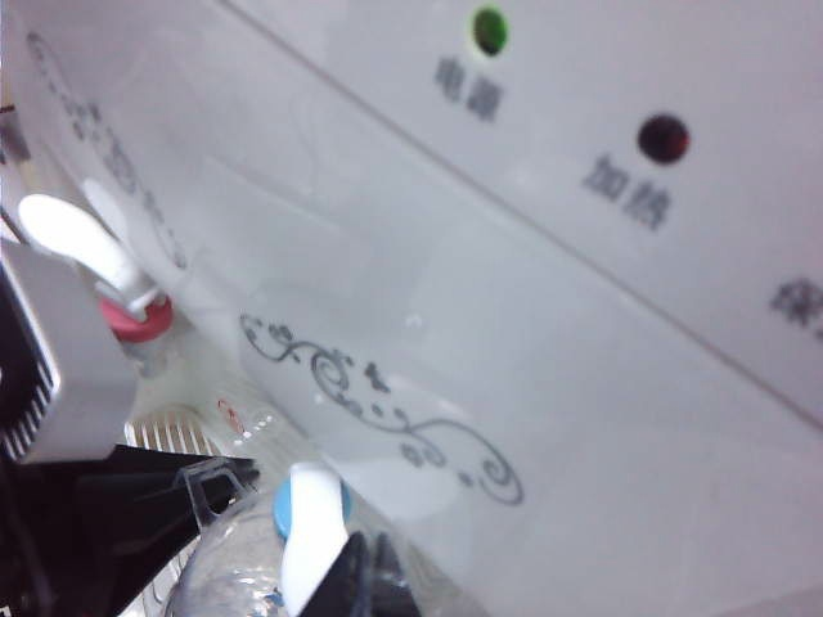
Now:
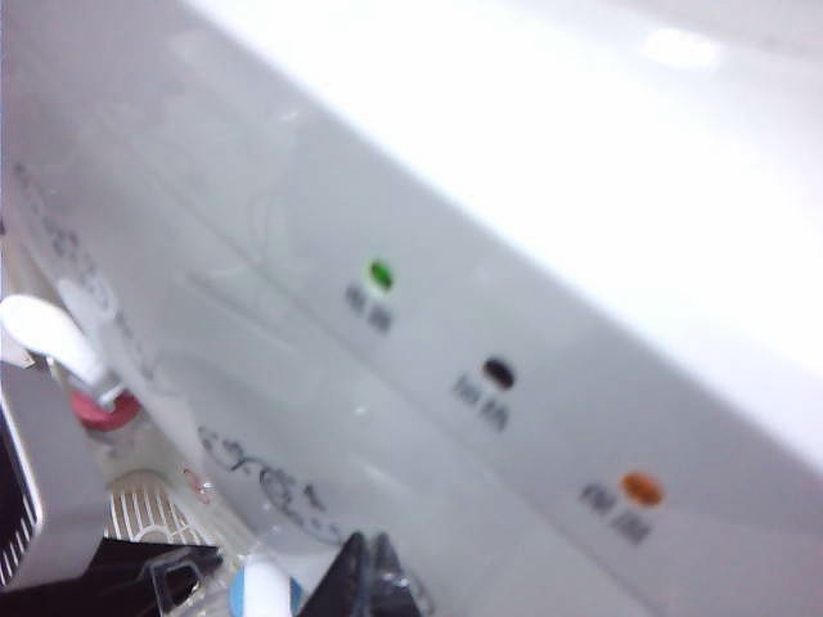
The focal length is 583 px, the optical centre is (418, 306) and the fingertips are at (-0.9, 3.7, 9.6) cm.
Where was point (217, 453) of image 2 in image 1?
[262, 342]
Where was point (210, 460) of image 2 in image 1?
[253, 353]
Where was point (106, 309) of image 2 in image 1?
[133, 193]
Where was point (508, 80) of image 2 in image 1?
out of view
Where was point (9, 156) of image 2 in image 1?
[18, 21]
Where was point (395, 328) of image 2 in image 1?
[507, 105]
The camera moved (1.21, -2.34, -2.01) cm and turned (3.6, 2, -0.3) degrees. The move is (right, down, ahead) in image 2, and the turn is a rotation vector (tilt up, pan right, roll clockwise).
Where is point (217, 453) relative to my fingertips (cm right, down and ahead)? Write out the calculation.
Same point in image 1: (262, 342)
Lens distortion: small
With the camera's turn undone = (262, 342) rotated by (-3.6, -2, 0.3) degrees = (239, 379)
Disparity in y = 379 − 453 = -74 px
Pixels from centre = 379 − 306 = 73 px
Depth = (focal length × move down − pixels from centre × move ahead) / disparity = (583 × (-2.34) − 73 × (-2.01)) / (-74) = (-1364.22 − (-146.73)) / (-74) = -1217.49 / (-74) = 16.5 cm
Right of the camera = (x − centre x) × depth / focal length = (217 − 418) × 16.5 / 583 = -5.7 cm
Down from the camera = (y − centre y) × depth / focal length = (453 − 306) × 16.5 / 583 = 4.2 cm
Offset = (right, down, depth) − fingertips = (-5.7, 4.2, 16.5) − (-0.9, 3.7, 9.6) = (-4.8, 0.5, 6.9) cm
Would the fingertips close on that exact spot? no
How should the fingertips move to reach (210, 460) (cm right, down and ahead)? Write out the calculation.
Same point in image 1: (253, 353)
Lens distortion: small
With the camera's turn undone = (253, 353) rotated by (-3.6, -2, 0.3) degrees = (229, 390)
Disparity in y = 390 − 460 = -70 px
Pixels from centre = 390 − 306 = 84 px
Depth = (focal length × move down − pixels from centre × move ahead) / disparity = (583 × (-2.34) − 84 × (-2.01)) / (-70) = (-1364.22 − (-168.84)) / (-70) = -1195.38 / (-70) = 17.1 cm
Right of the camera = (x − centre x) × depth / focal length = (210 − 418) × 17.1 / 583 = -6.1 cm
Down from the camera = (y − centre y) × depth / focal length = (460 − 306) × 17.1 / 583 = 4.5 cm
Offset = (right, down, depth) − fingertips = (-6.1, 4.5, 17.1) − (-0.9, 3.7, 9.6) = (-5.2, 0.8, 7.5) cm
Would the fingertips close on that exact spot? no
